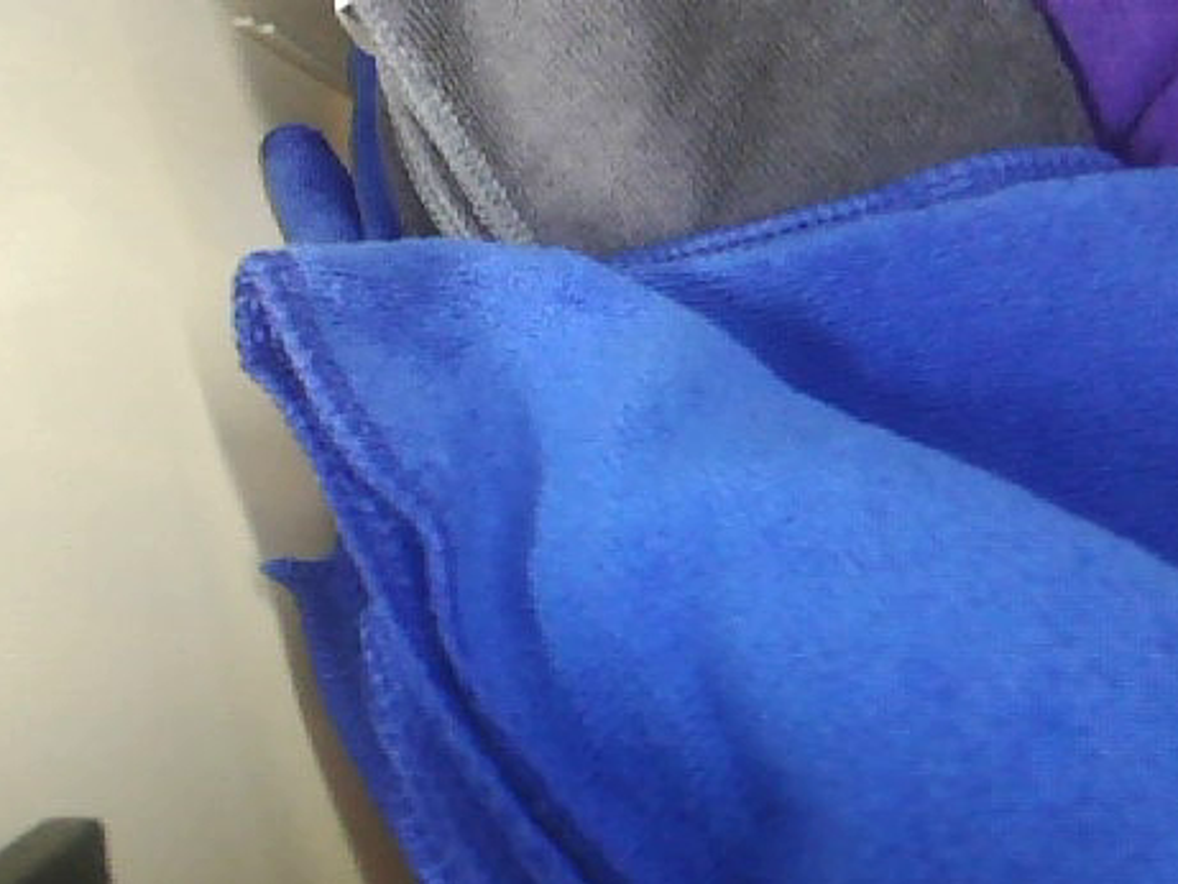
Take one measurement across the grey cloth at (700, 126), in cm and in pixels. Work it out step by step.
True size ≈ 10.1 cm
Endpoints: (392, 126), (1092, 126)
Apparent size = 1092 − 392 = 700 px
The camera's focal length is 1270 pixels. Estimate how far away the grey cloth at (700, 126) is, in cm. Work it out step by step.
Depth = focal length × true size / apparent size = 1270 × 10.1 / 700 = 18.3 cm
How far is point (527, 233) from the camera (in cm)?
18.4
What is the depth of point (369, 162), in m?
0.232
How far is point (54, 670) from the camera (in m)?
0.161
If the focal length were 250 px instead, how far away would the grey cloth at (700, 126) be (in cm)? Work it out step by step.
Depth = focal length × true size / apparent size = 250 × 10.1 / 700 = 3.6 cm
